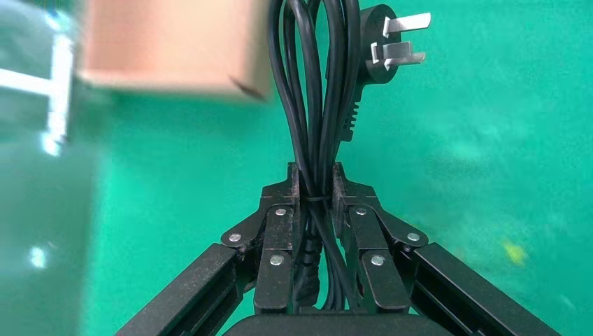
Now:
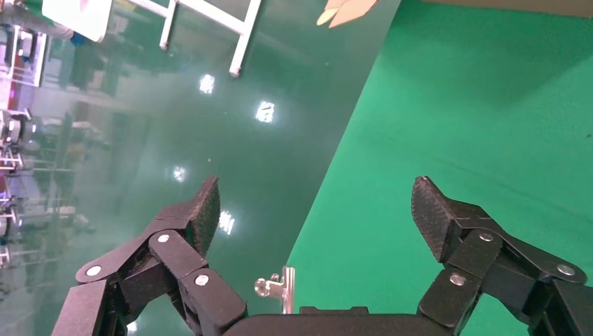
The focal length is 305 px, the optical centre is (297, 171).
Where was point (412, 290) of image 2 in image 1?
out of view
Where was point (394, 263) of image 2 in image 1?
out of view
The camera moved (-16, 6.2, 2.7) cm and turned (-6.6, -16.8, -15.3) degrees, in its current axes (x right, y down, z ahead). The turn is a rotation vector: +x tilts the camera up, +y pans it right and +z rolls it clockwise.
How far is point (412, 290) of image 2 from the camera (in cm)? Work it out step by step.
Same point in image 1: out of view, so can't triangulate
Depth ≈ 32.6 cm
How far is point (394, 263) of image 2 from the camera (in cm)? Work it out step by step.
Same point in image 1: out of view, so can't triangulate
Depth ≈ 34.0 cm
